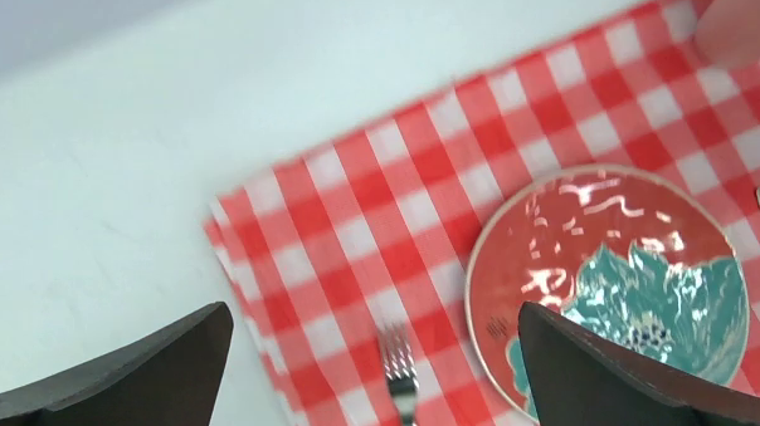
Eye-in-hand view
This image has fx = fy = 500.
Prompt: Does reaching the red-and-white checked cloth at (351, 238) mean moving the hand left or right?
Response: left

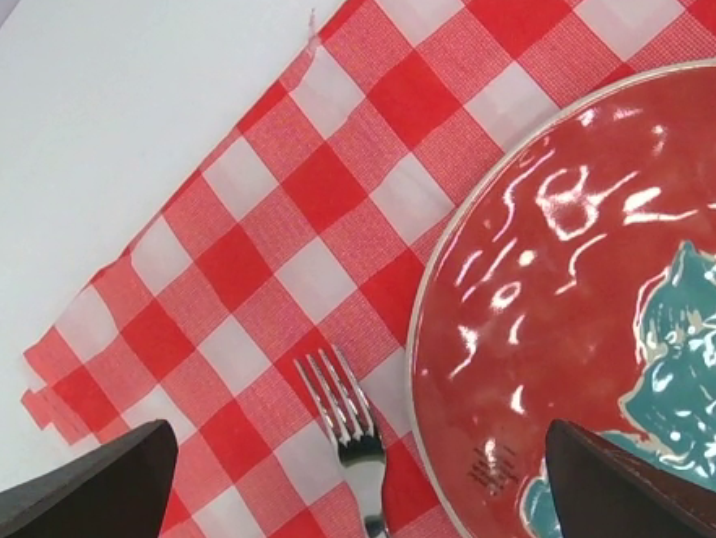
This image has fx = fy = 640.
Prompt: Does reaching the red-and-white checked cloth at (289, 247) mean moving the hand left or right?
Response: left

